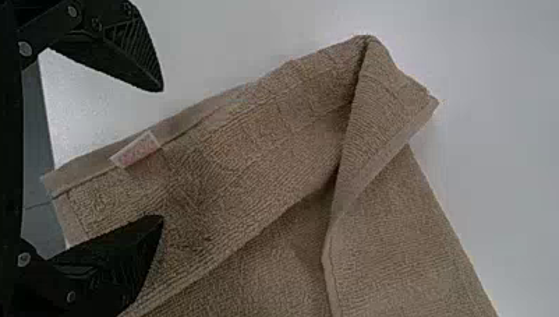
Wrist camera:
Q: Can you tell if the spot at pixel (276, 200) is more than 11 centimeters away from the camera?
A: Yep.
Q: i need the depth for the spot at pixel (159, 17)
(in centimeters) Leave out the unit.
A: 23.5
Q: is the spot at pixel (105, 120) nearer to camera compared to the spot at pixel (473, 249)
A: Yep.
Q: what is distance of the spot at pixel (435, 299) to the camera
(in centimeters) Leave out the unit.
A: 20.8
